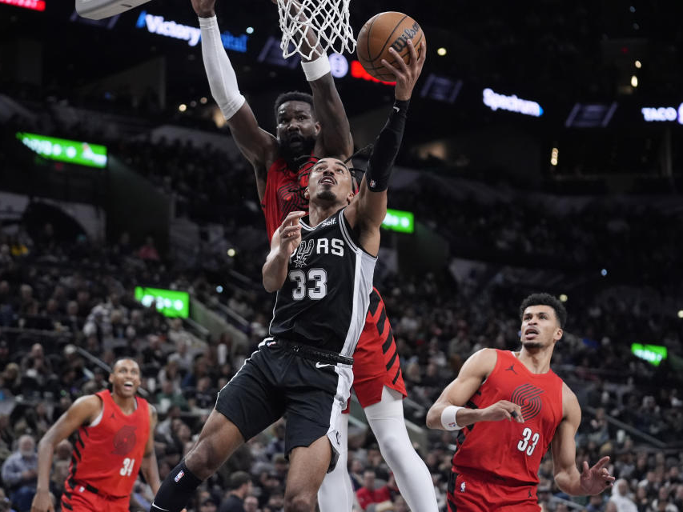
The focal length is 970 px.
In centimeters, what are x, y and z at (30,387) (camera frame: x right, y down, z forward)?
(-433, 183, 1347)

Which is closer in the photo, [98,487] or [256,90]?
[98,487]

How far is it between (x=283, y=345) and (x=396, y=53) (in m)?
1.68

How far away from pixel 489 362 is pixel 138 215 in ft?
71.9

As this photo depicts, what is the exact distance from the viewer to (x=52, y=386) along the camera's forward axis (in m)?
13.6

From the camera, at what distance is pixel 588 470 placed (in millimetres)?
5877

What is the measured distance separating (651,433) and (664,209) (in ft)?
60.5

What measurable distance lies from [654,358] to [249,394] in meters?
26.8

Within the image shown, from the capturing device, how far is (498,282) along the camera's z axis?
34.1 metres

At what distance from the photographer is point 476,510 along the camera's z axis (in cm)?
612

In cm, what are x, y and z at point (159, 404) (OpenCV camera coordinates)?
(-271, 222, 1448)

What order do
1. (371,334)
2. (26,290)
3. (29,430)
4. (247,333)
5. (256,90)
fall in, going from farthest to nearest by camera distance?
(256,90)
(247,333)
(26,290)
(29,430)
(371,334)

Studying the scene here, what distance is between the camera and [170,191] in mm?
27080

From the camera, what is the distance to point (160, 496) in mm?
5037

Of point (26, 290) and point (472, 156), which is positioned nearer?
point (26, 290)

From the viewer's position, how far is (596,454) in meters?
17.5

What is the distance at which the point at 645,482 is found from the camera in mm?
16047

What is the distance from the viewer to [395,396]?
5912 millimetres

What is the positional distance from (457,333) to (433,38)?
1578cm

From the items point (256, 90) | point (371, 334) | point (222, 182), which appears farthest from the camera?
point (256, 90)

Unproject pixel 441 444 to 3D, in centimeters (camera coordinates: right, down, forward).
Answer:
(170, 321, 1656)

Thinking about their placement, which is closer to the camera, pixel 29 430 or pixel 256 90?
pixel 29 430

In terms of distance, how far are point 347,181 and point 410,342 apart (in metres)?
17.0
